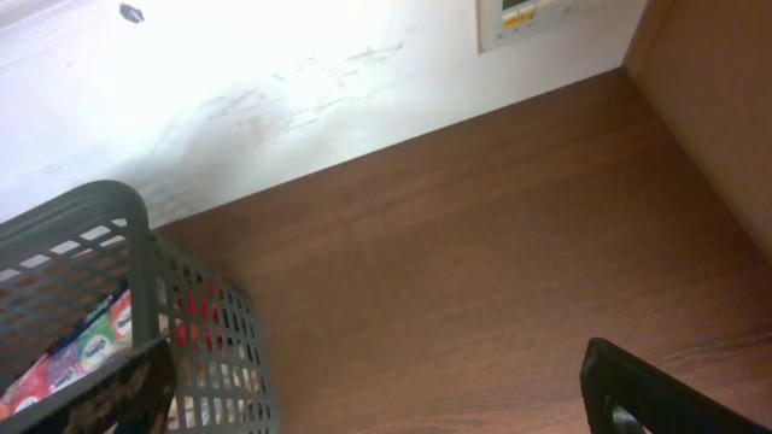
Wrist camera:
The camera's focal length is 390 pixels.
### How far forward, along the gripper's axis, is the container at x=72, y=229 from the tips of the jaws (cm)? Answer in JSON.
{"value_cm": 27.3}

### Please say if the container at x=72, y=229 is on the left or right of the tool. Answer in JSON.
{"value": "left"}

